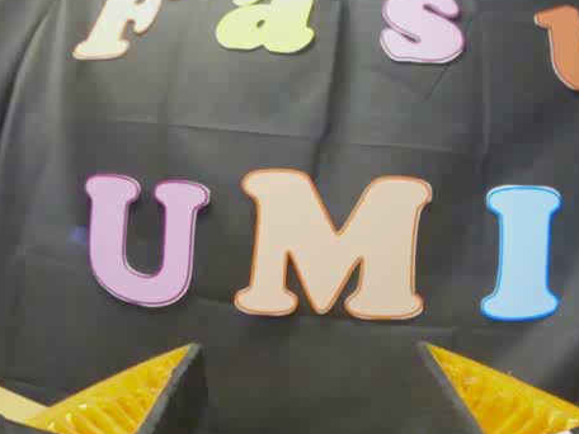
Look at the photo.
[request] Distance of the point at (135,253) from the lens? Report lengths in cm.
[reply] 80.1 cm
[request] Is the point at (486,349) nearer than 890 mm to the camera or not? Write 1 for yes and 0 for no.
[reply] 1
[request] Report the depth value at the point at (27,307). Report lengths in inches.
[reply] 32.0 in
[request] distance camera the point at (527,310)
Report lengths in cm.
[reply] 67.9 cm
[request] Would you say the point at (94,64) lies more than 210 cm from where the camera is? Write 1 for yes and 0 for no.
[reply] 0
